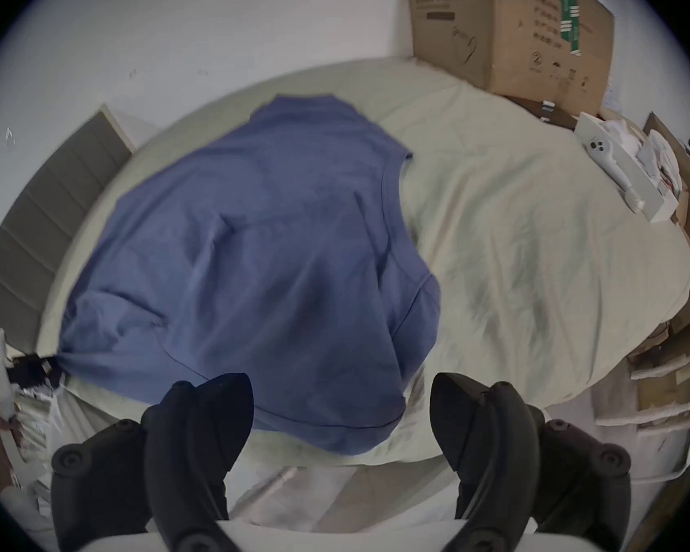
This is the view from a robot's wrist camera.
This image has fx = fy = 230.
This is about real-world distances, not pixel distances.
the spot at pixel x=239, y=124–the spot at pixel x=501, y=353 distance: 622 millimetres
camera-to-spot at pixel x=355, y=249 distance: 192 millimetres
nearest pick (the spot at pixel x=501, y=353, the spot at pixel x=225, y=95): the spot at pixel x=501, y=353
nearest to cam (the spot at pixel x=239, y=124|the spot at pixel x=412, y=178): the spot at pixel x=412, y=178
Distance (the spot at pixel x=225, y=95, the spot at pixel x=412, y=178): 1079 millimetres
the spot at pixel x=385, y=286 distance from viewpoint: 171 millimetres
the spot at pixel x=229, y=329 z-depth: 192 millimetres
